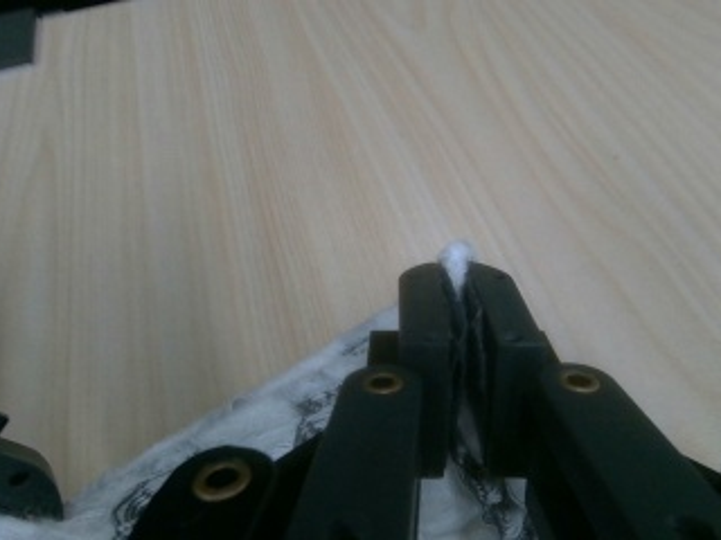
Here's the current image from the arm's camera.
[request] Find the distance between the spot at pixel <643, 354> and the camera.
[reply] about 5.4 inches
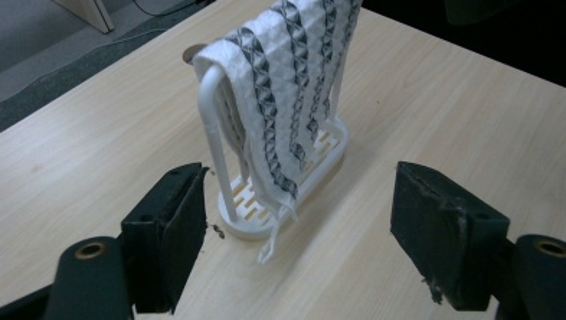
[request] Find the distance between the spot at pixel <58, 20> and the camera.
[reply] about 62.5 inches
